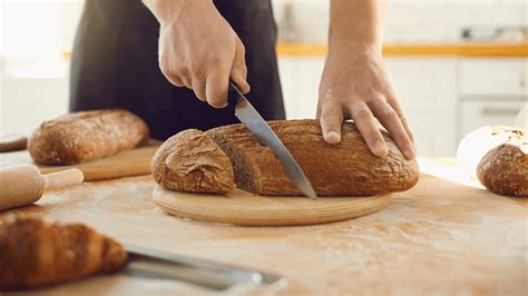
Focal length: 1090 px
1. What is the maximum extent of the dark brown loaf seen at <315, 160>?
1) 1.6 feet
2) 0.9 feet
2)
2. What is the maximum extent of the round wooden cutting board seen at <264, 207>?
1) 1.0 feet
2) 0.7 feet
1)
3. Could you work out the distance between the dark brown loaf seen at <315, 160> and the round wooden cutting board seen at <264, 207>?
1) 0.4 feet
2) 0.3 feet
1)
